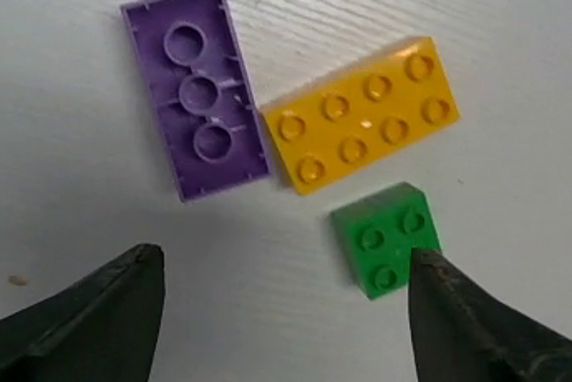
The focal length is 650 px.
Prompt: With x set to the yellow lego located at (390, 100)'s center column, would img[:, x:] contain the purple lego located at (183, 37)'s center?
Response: No.

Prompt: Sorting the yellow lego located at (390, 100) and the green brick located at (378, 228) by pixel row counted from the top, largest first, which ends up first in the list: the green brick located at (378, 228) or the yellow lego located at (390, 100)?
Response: The green brick.

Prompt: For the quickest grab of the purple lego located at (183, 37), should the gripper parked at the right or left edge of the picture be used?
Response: Left.

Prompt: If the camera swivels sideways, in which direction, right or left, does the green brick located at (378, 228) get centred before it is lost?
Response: Right.

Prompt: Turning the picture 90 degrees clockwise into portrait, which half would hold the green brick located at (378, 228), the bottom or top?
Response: Bottom.

